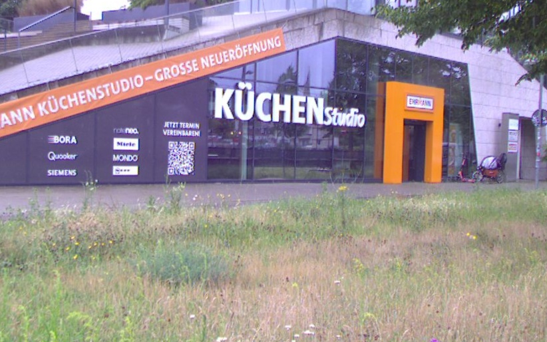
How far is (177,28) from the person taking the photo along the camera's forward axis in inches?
897

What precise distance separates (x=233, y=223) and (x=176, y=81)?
11.7m

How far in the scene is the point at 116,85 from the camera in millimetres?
18636

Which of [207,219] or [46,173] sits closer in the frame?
[207,219]

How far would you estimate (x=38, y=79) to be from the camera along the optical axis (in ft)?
57.2

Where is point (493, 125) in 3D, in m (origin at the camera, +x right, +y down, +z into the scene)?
(10.85, -2.19, 34.31)

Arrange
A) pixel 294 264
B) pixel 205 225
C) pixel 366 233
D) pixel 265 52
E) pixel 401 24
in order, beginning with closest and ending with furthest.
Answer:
1. pixel 294 264
2. pixel 205 225
3. pixel 366 233
4. pixel 401 24
5. pixel 265 52

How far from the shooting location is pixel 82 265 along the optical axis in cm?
631

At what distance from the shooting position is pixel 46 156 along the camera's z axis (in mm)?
17268

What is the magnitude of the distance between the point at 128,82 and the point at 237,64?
422 cm

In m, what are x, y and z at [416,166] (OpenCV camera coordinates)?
(6.25, -0.22, 30.22)

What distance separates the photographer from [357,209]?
40.9 ft

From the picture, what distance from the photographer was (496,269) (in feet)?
23.6

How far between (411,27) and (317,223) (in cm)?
323

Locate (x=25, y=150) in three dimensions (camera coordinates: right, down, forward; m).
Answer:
(-6.55, -0.53, 16.89)

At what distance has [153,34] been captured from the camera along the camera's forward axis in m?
22.3

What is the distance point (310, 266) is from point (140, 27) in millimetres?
17559

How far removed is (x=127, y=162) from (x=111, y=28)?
629 cm

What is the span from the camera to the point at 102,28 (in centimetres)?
2451

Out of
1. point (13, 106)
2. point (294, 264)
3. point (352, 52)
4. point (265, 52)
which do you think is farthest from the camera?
point (352, 52)

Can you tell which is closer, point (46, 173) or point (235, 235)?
point (235, 235)

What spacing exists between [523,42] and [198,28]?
40.3 ft

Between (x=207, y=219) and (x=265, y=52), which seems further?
(x=265, y=52)
